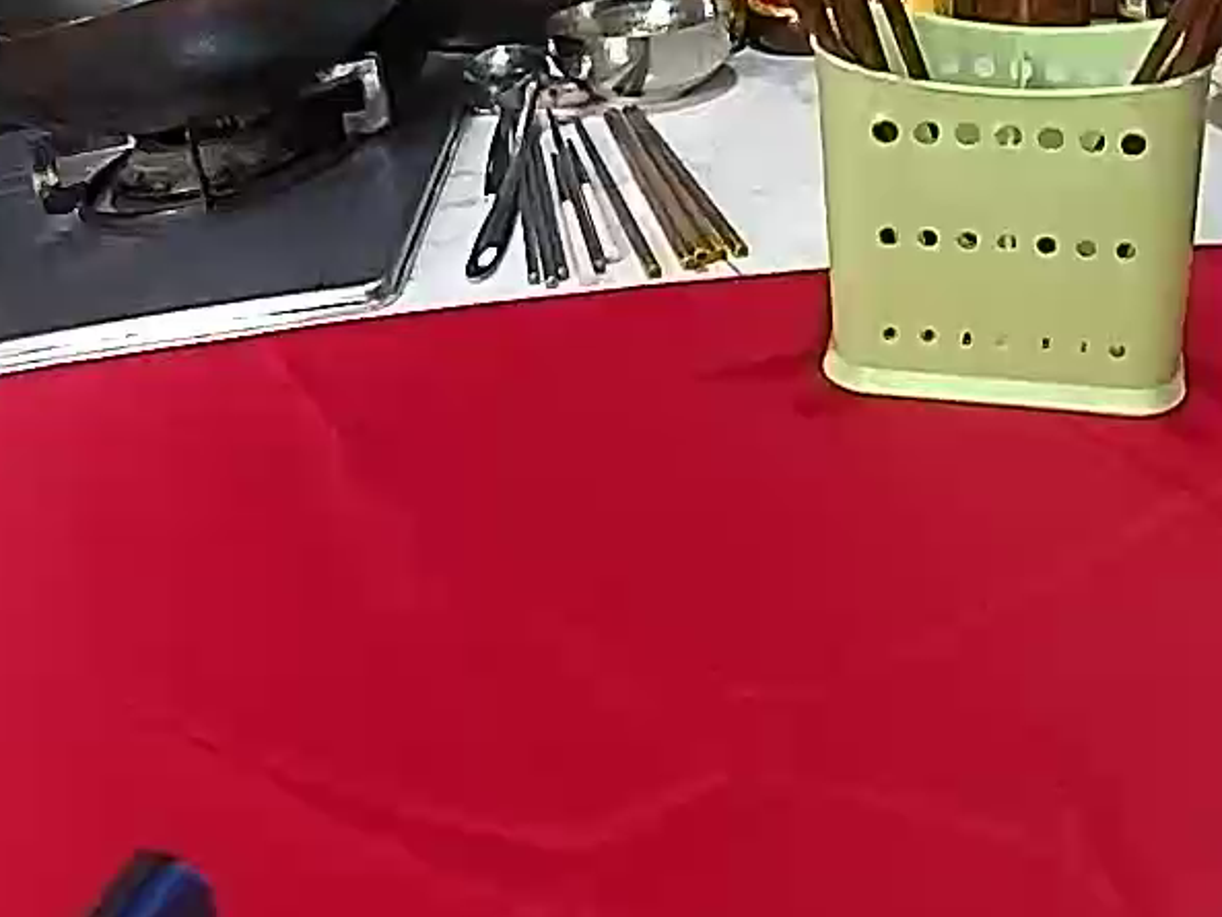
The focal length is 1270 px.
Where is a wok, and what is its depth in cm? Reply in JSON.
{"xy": [229, 5], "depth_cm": 58.7}
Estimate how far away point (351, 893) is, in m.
0.316
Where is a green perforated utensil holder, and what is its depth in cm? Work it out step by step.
Location: (1008, 227)
Edges: (826, 226), (1192, 246)
Apparent span = sqrt((1192 - 826)^2 + (246 - 226)^2) = 367 px
Real span ≈ 13.4 cm
Depth = focal length * real span / apparent span = 1270 * 13.4 / 367 = 46.4 cm
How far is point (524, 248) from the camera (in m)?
0.629
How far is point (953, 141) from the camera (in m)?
0.421
